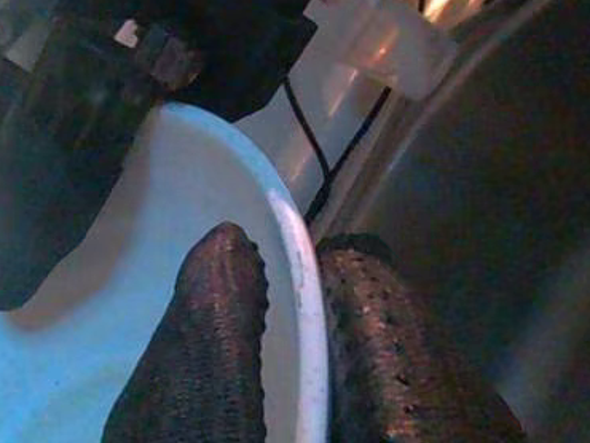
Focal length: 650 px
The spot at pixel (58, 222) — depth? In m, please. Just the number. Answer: 0.149
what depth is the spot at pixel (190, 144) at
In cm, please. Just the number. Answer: 12.2
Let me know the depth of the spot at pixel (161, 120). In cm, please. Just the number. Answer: 12.9
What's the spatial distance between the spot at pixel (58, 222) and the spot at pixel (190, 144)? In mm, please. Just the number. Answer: 48
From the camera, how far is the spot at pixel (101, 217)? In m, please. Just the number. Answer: 0.153
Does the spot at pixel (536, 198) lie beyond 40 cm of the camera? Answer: Yes.
